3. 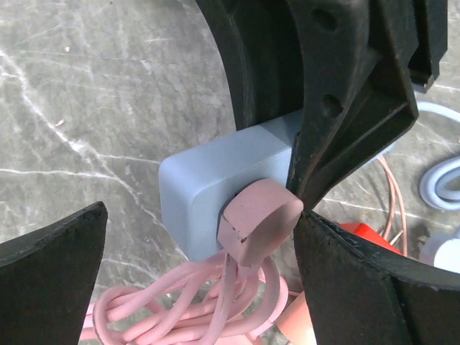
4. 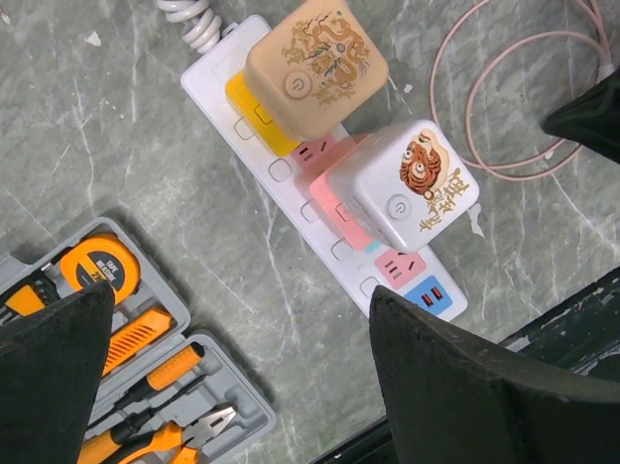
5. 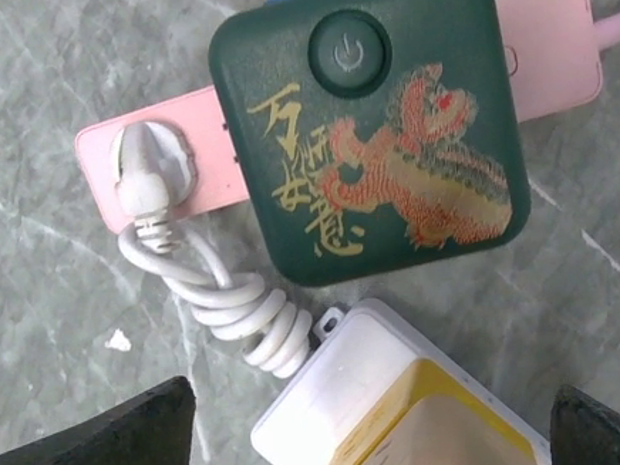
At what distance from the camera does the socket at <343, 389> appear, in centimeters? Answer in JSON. {"result_cm": 22.5}
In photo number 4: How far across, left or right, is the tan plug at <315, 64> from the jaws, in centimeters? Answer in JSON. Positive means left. {"left_cm": -3.3}
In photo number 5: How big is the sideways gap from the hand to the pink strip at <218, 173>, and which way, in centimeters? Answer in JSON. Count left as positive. {"left_cm": 6.4}
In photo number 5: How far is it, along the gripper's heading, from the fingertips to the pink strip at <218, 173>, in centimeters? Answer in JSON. {"result_cm": 11.3}
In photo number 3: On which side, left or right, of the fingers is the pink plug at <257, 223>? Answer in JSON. {"result": "right"}
